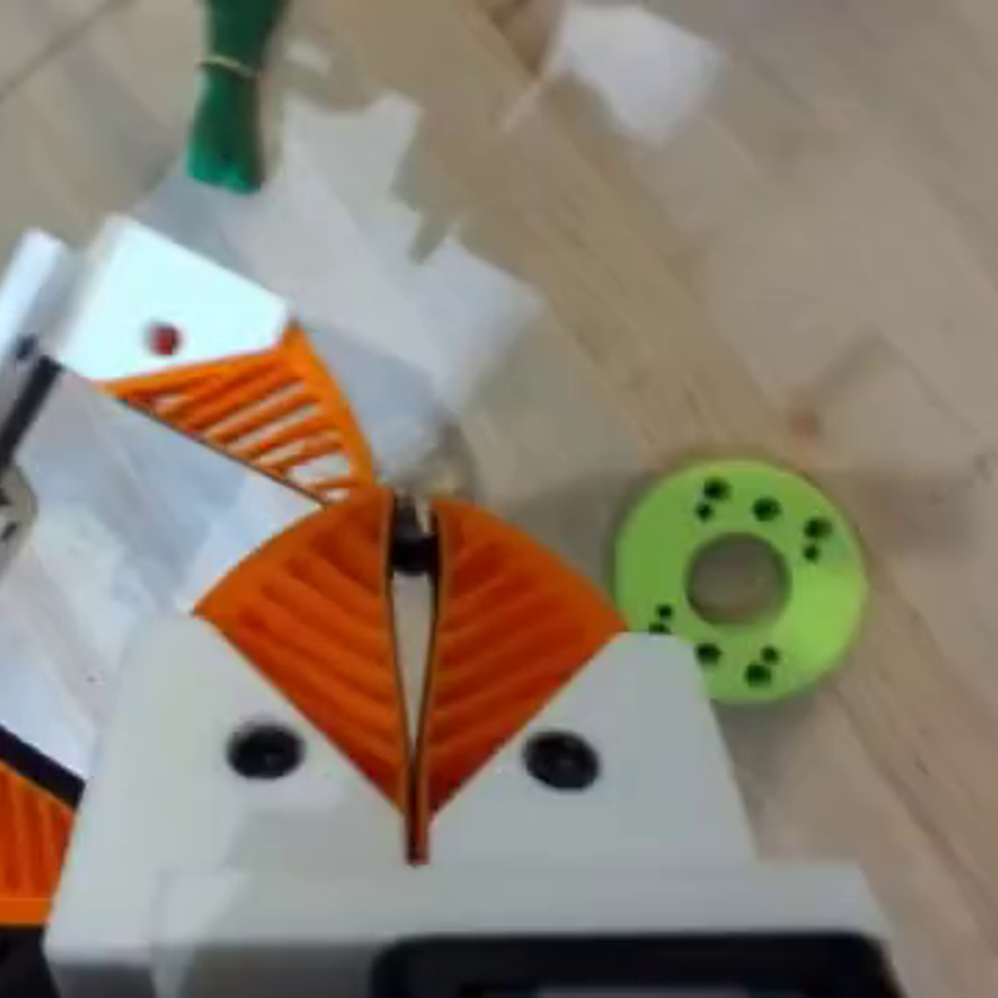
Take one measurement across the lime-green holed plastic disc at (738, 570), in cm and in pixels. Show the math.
True span ≈ 9.3 cm
Edge pixels: (649, 490), (839, 661)
Span in pixels = √((839 - 649)² + (661 - 490)²) = 256 px
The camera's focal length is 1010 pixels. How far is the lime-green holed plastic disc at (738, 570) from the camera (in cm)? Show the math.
Distance from the camera = focal length × true span / span in pixels = 1010 × 9.3 / 256 = 36.7 cm
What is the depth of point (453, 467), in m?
0.413
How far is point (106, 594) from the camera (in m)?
0.441
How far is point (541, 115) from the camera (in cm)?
40.4
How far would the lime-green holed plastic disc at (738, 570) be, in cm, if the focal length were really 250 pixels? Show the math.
Distance from the camera = focal length × true span / span in pixels = 250 × 9.3 / 256 = 9.1 cm
